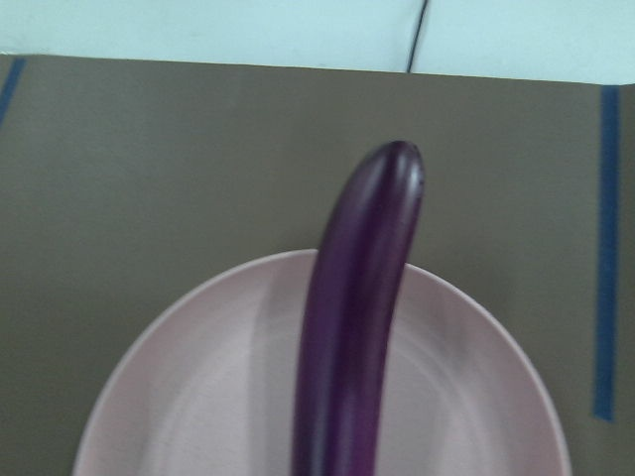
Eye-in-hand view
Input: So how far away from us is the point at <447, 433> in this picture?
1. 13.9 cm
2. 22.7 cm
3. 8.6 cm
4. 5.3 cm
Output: 2
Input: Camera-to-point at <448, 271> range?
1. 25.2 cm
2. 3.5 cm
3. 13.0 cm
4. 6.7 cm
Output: 1
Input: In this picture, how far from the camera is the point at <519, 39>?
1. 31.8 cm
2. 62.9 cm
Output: 1
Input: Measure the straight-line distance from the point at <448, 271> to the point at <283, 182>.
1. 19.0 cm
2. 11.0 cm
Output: 2
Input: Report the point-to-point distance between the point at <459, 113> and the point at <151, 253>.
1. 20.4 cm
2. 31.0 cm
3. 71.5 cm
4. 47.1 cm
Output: 1
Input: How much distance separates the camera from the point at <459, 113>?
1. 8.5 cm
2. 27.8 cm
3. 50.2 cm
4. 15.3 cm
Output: 2
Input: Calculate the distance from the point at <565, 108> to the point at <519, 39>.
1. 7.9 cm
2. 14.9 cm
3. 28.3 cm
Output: 1
